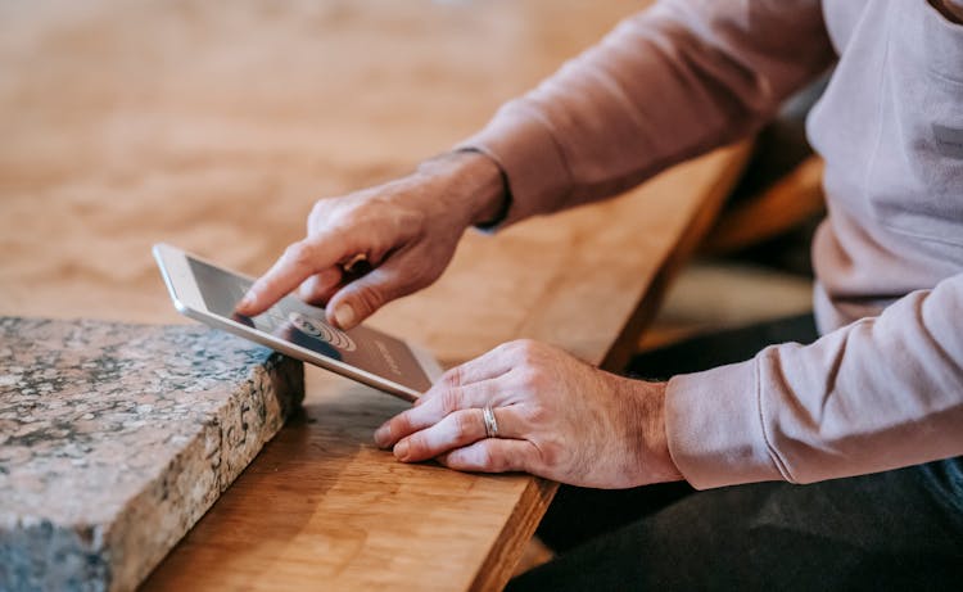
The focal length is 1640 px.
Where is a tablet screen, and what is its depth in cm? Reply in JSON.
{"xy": [312, 328], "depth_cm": 107.5}
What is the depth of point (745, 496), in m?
1.090
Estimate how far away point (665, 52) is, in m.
1.308
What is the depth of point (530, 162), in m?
1.246
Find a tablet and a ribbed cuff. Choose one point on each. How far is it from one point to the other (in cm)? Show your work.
Tablet: pixel (295, 326), depth ≈ 106.2 cm
Ribbed cuff: pixel (718, 428), depth ≈ 99.5 cm
Offset across the image ≈ 27.1 cm
Depth offset = 106.2 - 99.5 = 6.7 cm
Total distance = √(offset across the image² + depth offset²) = √(27.1² + 6.7²) = 27.9 cm
